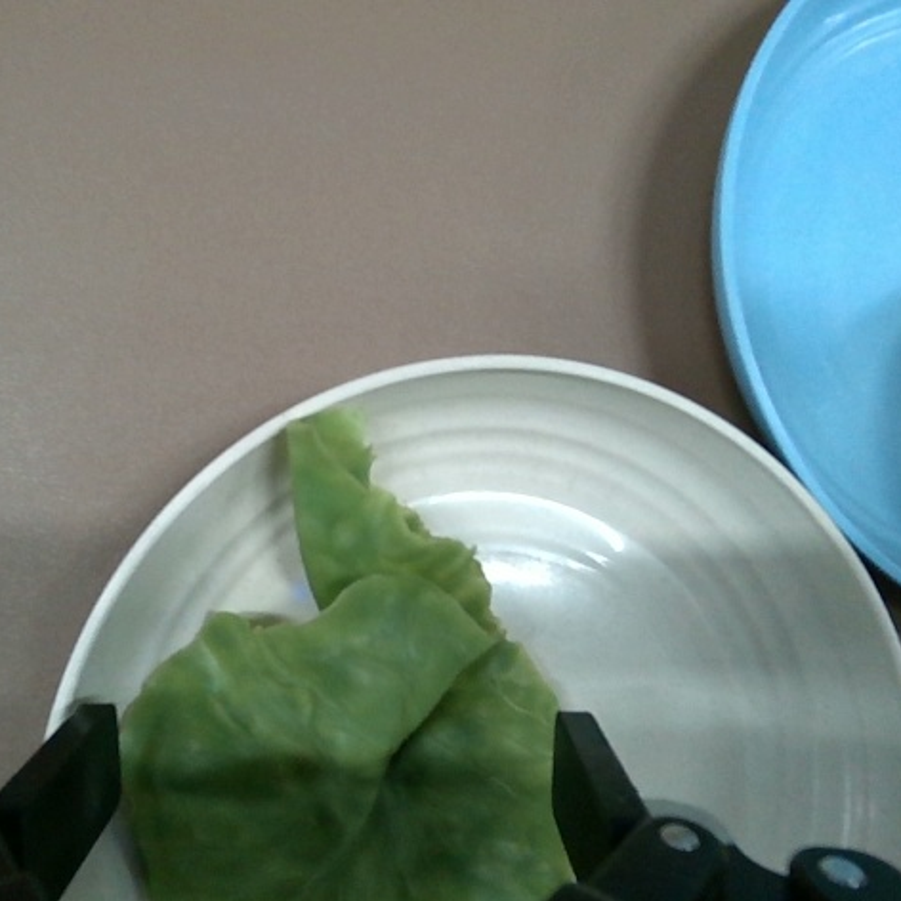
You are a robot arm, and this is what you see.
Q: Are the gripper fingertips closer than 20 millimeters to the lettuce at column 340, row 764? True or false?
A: true
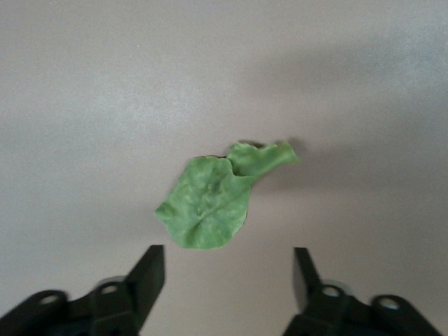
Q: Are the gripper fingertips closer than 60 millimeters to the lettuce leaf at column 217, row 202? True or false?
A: false
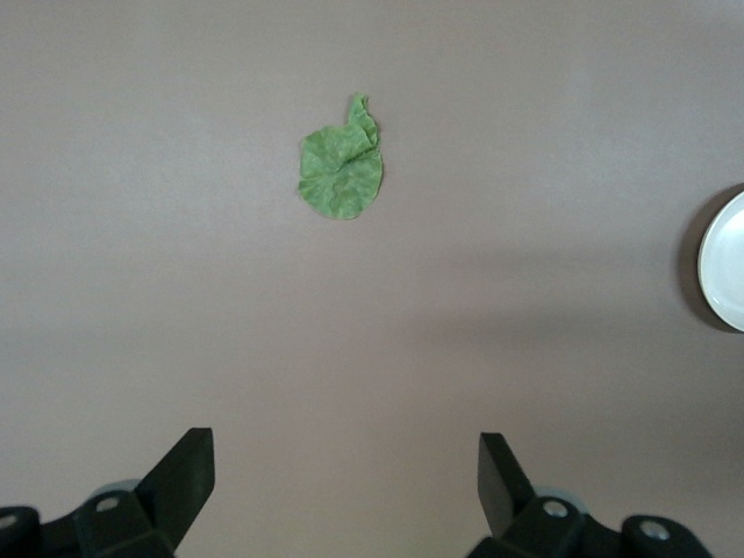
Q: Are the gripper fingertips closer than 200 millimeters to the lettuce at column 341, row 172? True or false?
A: false
